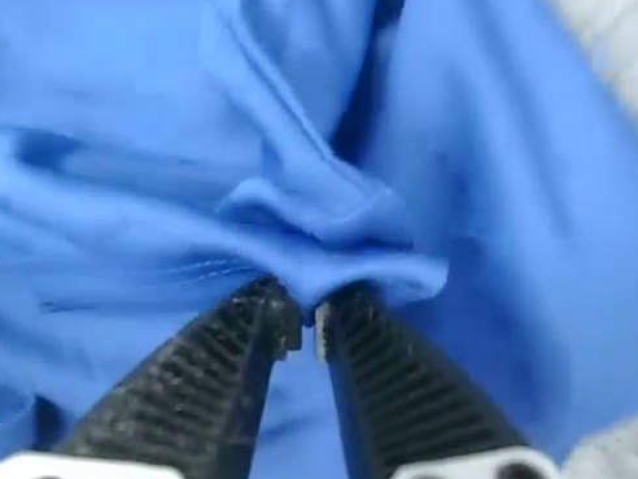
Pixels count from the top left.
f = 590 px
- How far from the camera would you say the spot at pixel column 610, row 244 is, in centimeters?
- Somewhere near 12.6 centimeters.
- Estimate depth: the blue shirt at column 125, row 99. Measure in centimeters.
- The blue shirt at column 125, row 99 sits about 14.0 centimeters away.
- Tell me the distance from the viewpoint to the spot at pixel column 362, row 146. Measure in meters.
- Roughly 0.138 meters.
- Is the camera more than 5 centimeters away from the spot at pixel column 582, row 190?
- Yes.
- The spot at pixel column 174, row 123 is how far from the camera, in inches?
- About 5.5 inches from the camera.
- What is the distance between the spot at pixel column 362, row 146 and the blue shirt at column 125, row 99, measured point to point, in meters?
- Estimated: 0.057 meters.
